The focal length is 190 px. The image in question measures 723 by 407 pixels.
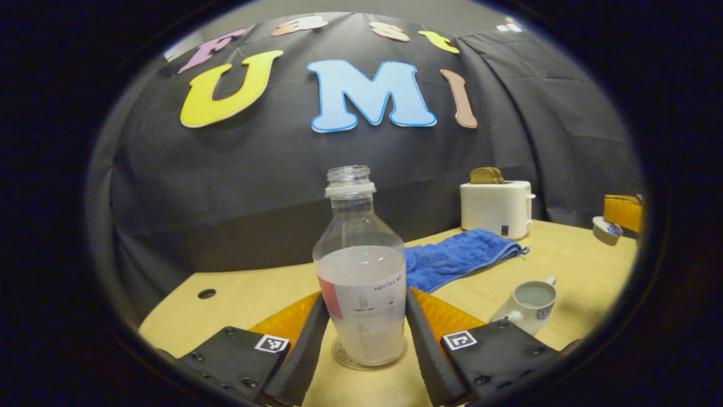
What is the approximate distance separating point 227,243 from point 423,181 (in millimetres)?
579

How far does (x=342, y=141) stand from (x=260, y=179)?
234 mm

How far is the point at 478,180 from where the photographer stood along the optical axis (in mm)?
470

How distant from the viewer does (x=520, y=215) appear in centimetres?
36.8

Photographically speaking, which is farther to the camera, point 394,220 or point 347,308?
point 394,220

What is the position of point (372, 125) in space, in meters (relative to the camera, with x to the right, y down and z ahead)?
(0.031, -0.244, 0.473)

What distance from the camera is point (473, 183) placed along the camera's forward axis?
49.7 cm

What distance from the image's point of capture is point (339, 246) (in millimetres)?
104

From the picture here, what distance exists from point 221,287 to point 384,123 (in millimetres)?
672

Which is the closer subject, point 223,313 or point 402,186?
point 223,313

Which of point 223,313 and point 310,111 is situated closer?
point 223,313

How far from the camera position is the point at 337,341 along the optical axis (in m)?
0.179

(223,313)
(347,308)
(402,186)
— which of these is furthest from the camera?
(402,186)

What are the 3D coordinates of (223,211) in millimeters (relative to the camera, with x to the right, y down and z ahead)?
(-356, 21, 390)

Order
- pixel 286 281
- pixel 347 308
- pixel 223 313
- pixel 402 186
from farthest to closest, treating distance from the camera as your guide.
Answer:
1. pixel 402 186
2. pixel 286 281
3. pixel 223 313
4. pixel 347 308

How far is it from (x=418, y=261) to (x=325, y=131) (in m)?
0.418

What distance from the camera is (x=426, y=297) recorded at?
0.113 m

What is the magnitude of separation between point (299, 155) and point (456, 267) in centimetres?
45.7

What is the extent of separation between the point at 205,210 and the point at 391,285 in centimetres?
51.6

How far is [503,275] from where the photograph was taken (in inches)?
10.20

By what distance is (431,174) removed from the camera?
52.5 cm

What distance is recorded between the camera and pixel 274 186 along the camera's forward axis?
42.4 centimetres

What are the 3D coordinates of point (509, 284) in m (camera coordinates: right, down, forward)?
(0.267, 0.162, 0.228)
